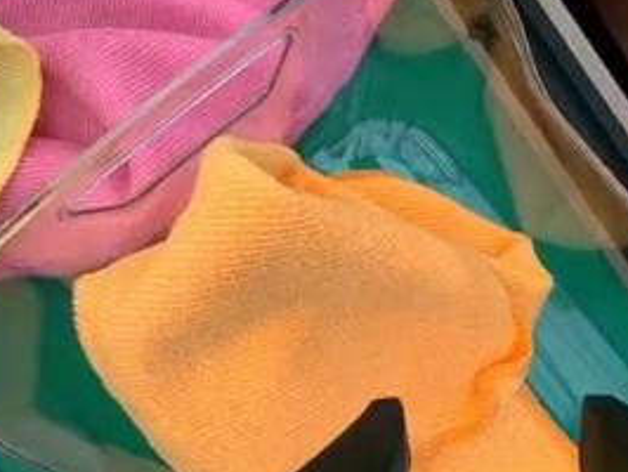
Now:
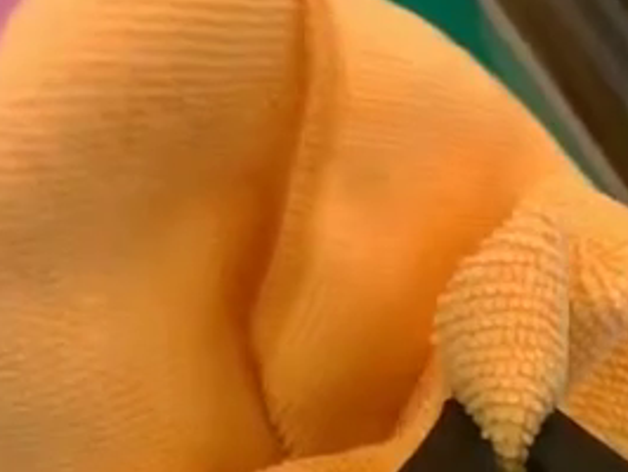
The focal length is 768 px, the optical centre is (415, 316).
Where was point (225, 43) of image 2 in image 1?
[284, 241]
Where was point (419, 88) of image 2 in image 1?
[396, 242]
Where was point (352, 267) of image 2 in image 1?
[363, 340]
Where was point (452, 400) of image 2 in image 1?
moved
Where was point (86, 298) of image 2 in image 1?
[221, 363]
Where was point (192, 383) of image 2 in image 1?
[278, 400]
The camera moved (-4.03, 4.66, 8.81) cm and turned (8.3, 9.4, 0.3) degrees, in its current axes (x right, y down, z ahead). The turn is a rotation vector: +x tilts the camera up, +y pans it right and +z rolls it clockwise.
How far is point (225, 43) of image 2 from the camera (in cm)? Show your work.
In image 1: (284, 241)
Lens distortion: small
With the camera's turn undone = (284, 241) rotated by (-8.3, -9.4, -0.3) degrees = (150, 353)
Disparity in y = 353 - 43 = 310 px
Pixels from centre = 353 - 316 = 37 px
Depth = (focal length * move down - pixels from centre * move ahead) / disparity = (768 * 4.66 - 37 * 8.81) / 310 = (3578.88 - 325.97) / 310 = 3252.91 / 310 = 10.5 cm
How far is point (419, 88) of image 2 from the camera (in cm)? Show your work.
In image 1: (396, 242)
Lens distortion: small
With the camera's turn undone = (396, 242) rotated by (-8.3, -9.4, -0.3) degrees = (268, 354)
Disparity in y = 354 - 88 = 266 px
Pixels from centre = 354 - 316 = 38 px
Depth = (focal length * move down - pixels from centre * move ahead) / disparity = (768 * 4.66 - 38 * 8.81) / 266 = (3578.88 - 334.78) / 266 = 3244.1 / 266 = 12.2 cm
